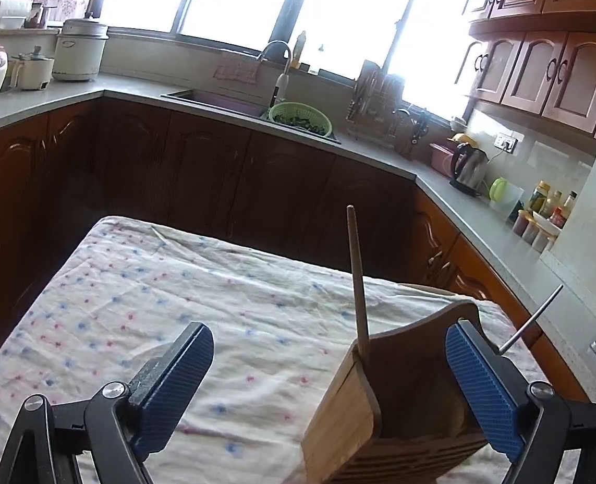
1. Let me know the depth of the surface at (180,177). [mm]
I'd estimate 1261 mm.
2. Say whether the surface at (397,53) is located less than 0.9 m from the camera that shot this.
Nope
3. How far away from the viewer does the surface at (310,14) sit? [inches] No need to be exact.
Roughly 61 in.
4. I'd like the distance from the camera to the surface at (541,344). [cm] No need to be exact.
Close to 50 cm.
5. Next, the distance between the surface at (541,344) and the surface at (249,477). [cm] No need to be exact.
Best guess: 62 cm.
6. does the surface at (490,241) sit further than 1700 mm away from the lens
Nope
